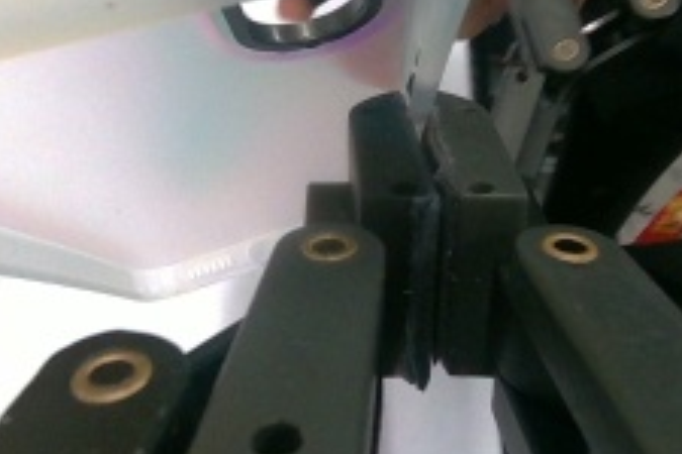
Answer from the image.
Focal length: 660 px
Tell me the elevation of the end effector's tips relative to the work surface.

6.3 inches

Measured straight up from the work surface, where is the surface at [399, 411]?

0.0 inches

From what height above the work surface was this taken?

9.1 inches

